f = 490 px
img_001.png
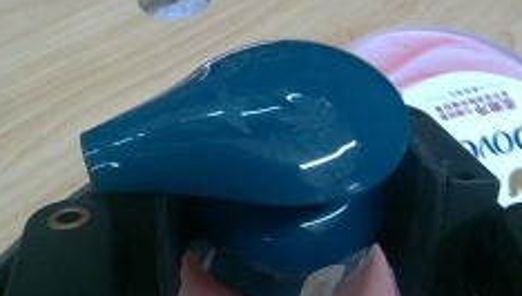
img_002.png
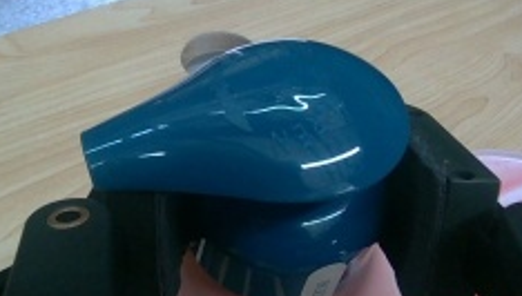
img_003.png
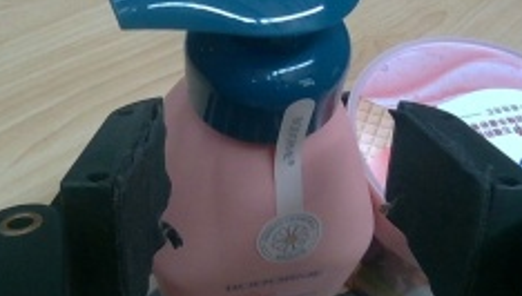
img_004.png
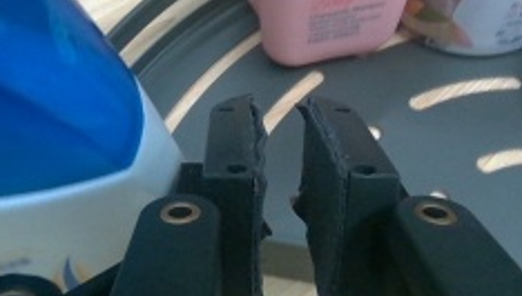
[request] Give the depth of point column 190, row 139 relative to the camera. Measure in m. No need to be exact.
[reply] 0.22 m
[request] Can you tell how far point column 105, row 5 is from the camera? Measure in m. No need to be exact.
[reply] 0.27 m
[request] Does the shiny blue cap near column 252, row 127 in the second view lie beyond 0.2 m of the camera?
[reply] no
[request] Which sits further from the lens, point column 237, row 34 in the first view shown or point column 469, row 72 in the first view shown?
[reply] point column 237, row 34 in the first view shown
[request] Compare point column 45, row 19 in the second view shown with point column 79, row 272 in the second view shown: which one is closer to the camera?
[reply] point column 79, row 272 in the second view shown
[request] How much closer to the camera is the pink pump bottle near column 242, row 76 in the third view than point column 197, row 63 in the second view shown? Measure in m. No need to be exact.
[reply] 0.20 m
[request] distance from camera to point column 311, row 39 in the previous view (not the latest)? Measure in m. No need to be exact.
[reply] 0.10 m
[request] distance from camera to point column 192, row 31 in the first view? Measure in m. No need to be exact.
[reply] 0.30 m
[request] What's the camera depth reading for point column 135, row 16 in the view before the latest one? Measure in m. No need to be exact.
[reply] 0.08 m
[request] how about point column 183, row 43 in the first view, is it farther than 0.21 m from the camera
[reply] yes
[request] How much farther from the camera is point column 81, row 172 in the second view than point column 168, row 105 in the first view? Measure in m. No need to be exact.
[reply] 0.16 m
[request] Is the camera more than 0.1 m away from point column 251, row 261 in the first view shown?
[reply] no
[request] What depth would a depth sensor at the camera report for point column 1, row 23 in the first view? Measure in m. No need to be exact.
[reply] 0.30 m
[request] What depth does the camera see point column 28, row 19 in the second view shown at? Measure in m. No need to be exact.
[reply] 1.20 m
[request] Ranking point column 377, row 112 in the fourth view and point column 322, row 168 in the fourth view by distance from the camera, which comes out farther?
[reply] point column 377, row 112 in the fourth view
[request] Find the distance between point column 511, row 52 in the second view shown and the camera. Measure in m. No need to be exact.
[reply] 0.33 m
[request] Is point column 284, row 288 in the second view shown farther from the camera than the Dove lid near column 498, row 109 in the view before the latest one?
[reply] no
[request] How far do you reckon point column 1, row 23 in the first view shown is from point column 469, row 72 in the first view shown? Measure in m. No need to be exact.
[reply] 0.28 m
